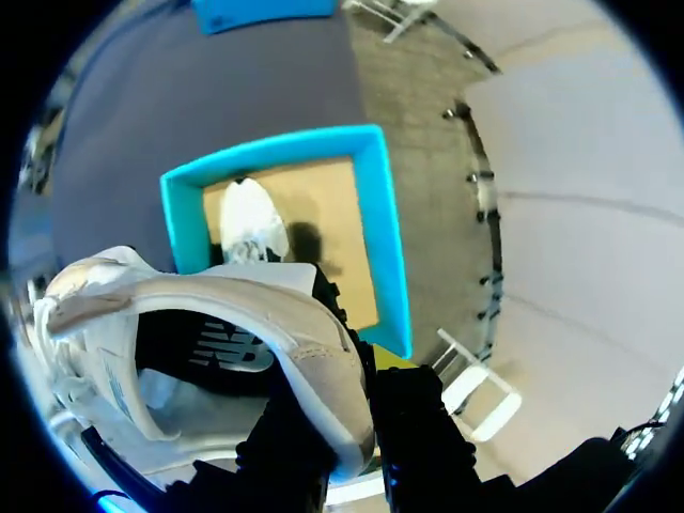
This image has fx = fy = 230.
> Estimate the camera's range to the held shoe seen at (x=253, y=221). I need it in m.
about 0.294 metres
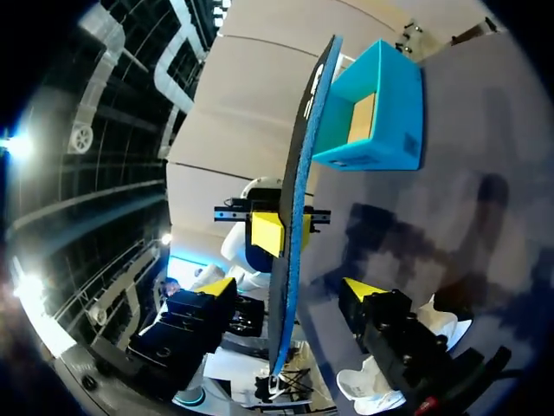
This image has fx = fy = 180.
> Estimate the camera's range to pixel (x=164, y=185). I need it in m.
about 5.001 metres
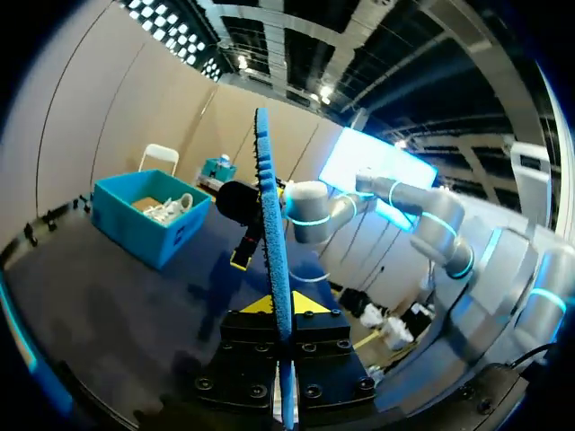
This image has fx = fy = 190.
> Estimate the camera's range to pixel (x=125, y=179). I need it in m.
about 0.460 metres
